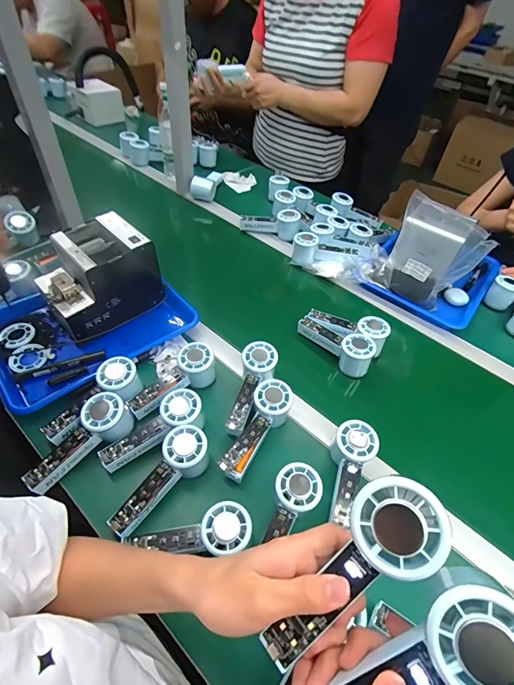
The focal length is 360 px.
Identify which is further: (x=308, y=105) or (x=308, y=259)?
(x=308, y=105)

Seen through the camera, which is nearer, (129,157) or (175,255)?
(129,157)

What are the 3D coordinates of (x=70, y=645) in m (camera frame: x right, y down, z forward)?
(-0.130, 0.211, 0.248)

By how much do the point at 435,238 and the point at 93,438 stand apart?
711mm

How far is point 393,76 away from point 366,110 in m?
0.663

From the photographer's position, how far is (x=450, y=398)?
968mm

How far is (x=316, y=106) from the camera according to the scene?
3.400 feet

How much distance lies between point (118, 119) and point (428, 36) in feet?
4.117

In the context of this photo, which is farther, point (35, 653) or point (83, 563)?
point (83, 563)

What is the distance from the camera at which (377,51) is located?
0.941 meters

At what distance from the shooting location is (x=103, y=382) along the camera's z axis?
1.737ft

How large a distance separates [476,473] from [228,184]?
1.074 meters

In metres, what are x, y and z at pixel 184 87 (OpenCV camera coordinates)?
(-0.179, -0.629, 0.876)

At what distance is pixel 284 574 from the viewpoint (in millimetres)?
238

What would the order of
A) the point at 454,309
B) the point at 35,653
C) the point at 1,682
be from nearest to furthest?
the point at 1,682
the point at 35,653
the point at 454,309

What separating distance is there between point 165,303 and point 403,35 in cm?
149.7

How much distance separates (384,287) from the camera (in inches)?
30.30

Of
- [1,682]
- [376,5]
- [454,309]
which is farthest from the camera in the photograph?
[376,5]

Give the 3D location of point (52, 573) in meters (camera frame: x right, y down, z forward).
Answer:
(-0.180, 0.203, 0.313)

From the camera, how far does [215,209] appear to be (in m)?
1.086

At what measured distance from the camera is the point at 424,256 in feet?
2.446

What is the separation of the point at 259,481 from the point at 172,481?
0.128 m

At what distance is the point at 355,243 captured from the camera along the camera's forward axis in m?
0.862
